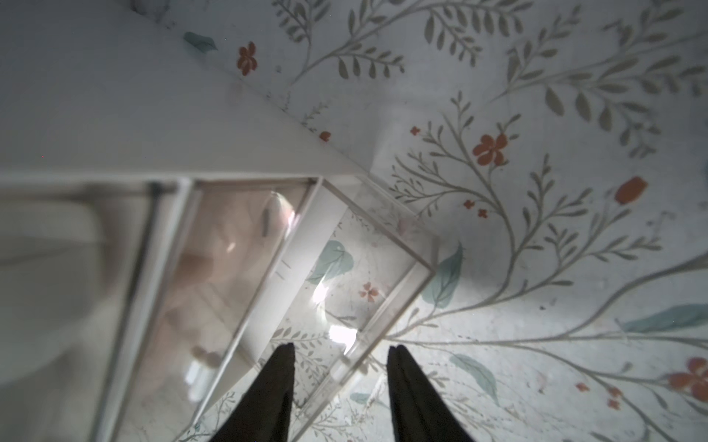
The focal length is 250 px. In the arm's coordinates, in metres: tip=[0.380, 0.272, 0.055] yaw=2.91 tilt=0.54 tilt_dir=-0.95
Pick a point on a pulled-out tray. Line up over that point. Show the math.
Pulled-out tray: at (367, 275)
Spot straight below the gripper: (379, 305)
Gap right in the image ≈ -0.007 m
Gap up in the image ≈ 0.016 m
Image right, in the arm's axes = (cos(yaw), sin(yaw)) = (cos(2.91), sin(2.91)) = (-0.973, 0.230)
Image up, in the arm's axes = (-sin(yaw), cos(yaw)) = (-0.230, -0.973)
Move = gap right × image right + gap up × image up = -0.007 × (-0.973, 0.230) + 0.016 × (-0.230, -0.973) = (0.003, -0.017) m
Goal = tip + move = (0.380, 0.272) + (0.003, -0.017) = (0.383, 0.255) m
Length of the move = √(0.003² + (-0.017)²) = 0.017 m
Lined up before moving (within 0.02 m)? 0.017 < 0.02, so yes
